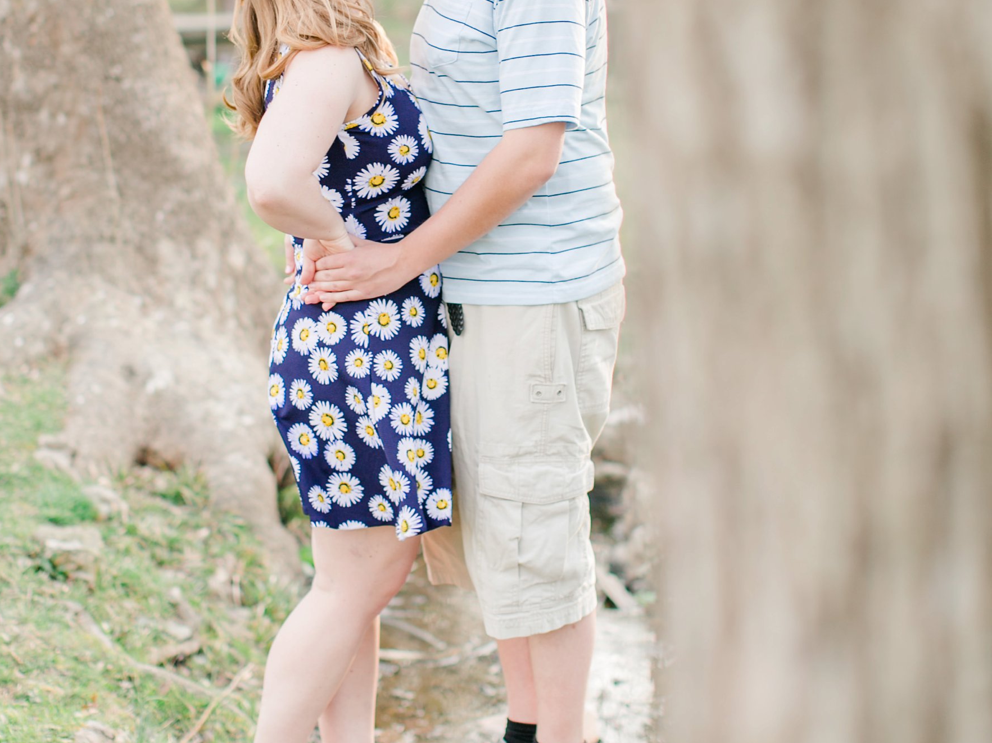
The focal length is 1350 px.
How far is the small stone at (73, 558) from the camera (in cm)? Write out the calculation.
Opposite edges: (35, 538), (102, 538)
True span ≈ 19.2 cm
Apparent span = 102 - 35 = 67 px
Distance = focal length · true span / apparent span = 1350 · 19.2 / 67 = 386.9 cm
